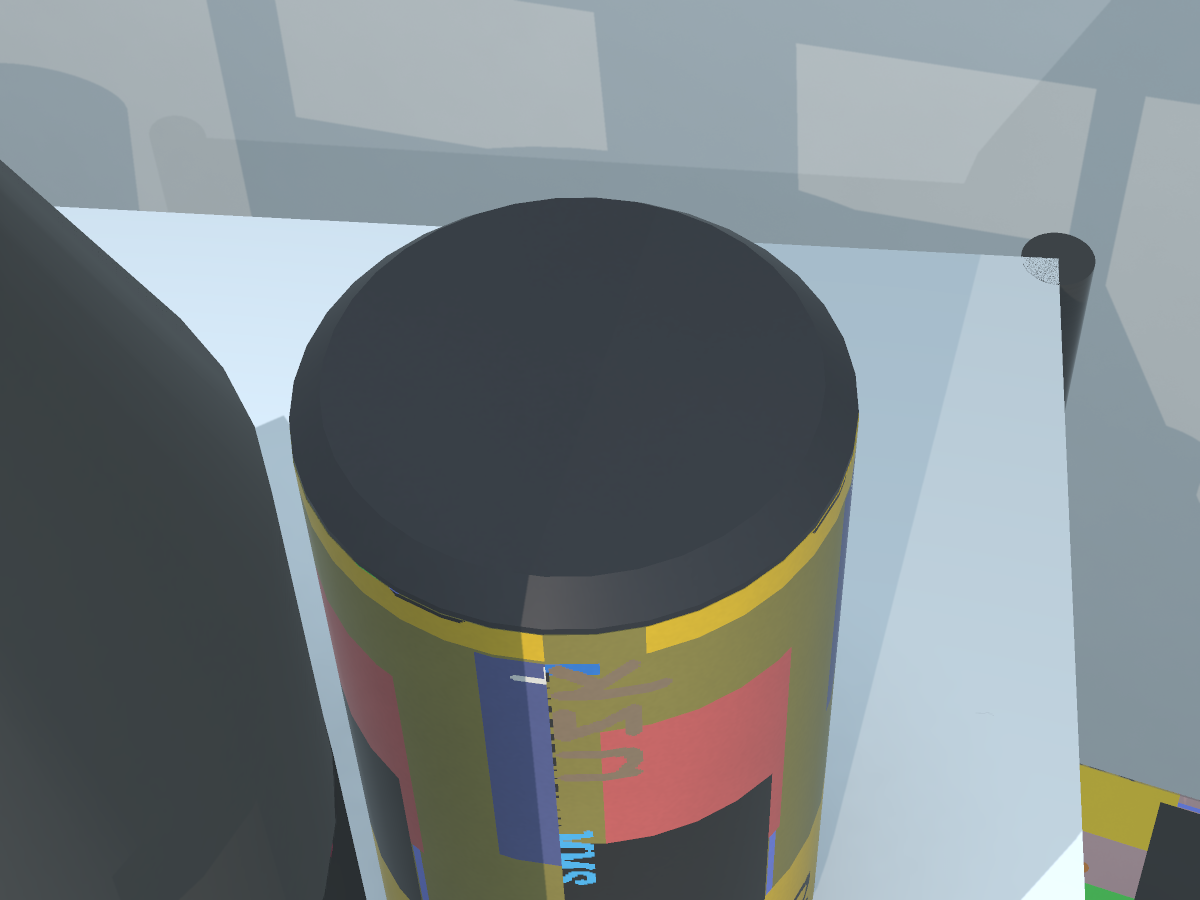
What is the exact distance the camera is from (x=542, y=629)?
0.23 meters

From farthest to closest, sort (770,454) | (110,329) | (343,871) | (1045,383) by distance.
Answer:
(1045,383) > (770,454) > (343,871) > (110,329)

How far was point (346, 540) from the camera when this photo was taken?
0.24m

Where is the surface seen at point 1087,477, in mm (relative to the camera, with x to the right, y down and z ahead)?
(215, 12, 974)

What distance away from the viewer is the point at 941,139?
0.86 metres

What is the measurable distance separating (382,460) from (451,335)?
20 mm

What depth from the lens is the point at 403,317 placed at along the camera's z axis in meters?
0.26

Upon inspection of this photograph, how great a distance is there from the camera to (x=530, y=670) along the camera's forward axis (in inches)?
9.51

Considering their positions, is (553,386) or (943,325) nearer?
(553,386)

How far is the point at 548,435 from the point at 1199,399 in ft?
2.34

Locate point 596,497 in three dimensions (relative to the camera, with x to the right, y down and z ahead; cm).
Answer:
(0.0, 0.5, 24.1)

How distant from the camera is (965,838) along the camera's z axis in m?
0.35

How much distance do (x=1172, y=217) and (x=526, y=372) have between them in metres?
0.64

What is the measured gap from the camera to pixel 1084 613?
3.432 feet

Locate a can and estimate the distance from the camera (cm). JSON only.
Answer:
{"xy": [582, 553], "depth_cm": 23.6}

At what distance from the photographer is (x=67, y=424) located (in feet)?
0.45

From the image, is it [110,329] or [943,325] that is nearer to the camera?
[110,329]

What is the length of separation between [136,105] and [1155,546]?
20.12 inches
